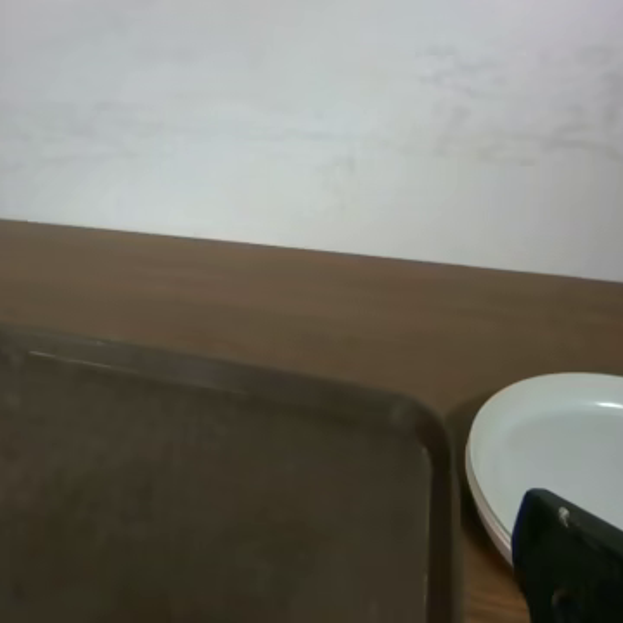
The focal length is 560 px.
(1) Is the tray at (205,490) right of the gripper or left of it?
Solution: Measured against the claw, the tray at (205,490) lies left.
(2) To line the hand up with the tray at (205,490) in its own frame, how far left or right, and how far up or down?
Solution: The in-plane displacement from the gripper axis to the tray at (205,490) amounts to 0.9 in left and 6.2 in down.
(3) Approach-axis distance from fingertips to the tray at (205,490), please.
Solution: Moving straight along its axis, the tool tip reaches the level of the tray at (205,490) after 7.0 in.
